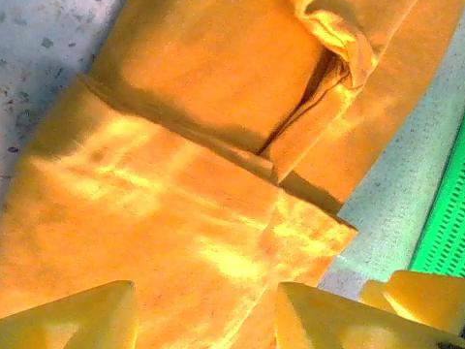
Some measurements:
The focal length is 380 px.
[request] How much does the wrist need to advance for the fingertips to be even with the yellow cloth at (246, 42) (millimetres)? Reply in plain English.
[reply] The gripper's remaining advance to be level with the yellow cloth at (246, 42) is 83 mm.
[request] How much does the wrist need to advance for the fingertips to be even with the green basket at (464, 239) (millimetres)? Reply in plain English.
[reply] The gripper's remaining advance to be level with the green basket at (464, 239) is 247 mm.
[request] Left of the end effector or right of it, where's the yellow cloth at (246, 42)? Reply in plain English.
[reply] With respect to the fingers, the yellow cloth at (246, 42) is located on the right.
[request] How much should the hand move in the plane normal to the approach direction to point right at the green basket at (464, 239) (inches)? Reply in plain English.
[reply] To center the green basket at (464, 239) on the tool axis, the gripper moves 10.6 in to the right and 6.9 in down.
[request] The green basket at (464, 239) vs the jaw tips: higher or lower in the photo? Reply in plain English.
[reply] In the photo, the green basket at (464, 239) appears higher than the jaw tips.
